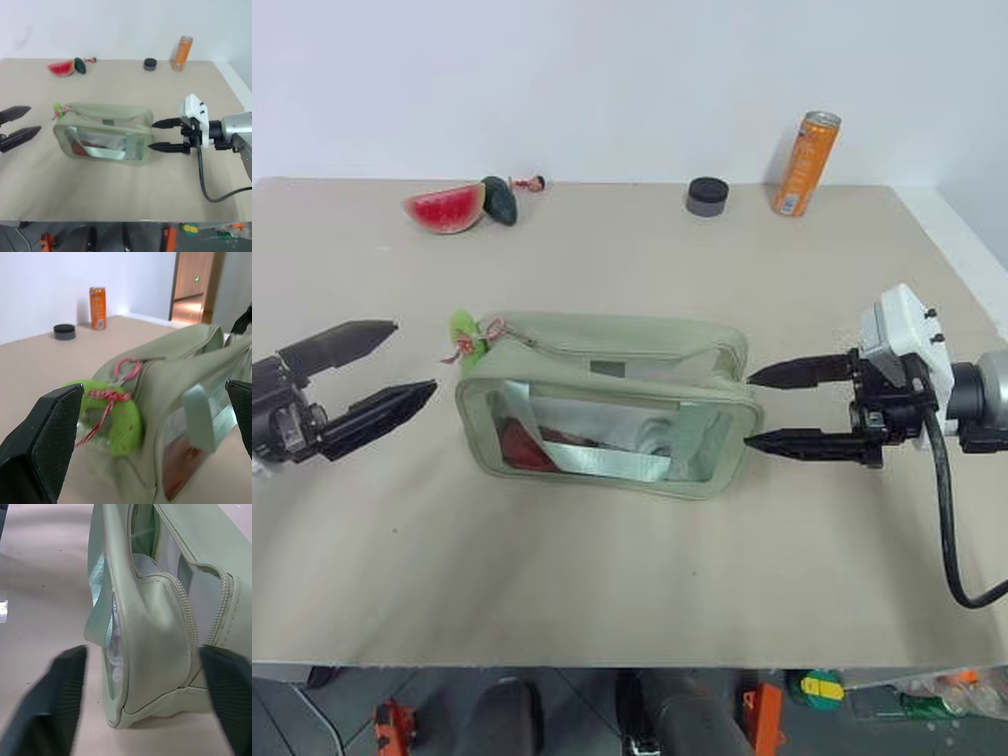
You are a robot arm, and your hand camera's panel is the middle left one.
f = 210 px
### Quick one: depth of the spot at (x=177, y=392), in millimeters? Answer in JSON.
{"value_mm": 157}

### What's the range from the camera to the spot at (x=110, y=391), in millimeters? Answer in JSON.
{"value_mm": 158}

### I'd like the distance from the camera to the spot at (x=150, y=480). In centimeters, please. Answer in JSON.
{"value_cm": 16.6}

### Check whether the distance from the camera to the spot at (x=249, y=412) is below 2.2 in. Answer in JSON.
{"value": false}

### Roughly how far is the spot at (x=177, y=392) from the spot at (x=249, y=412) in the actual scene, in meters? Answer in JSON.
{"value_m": 0.077}

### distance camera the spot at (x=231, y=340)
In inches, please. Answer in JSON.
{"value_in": 9.1}

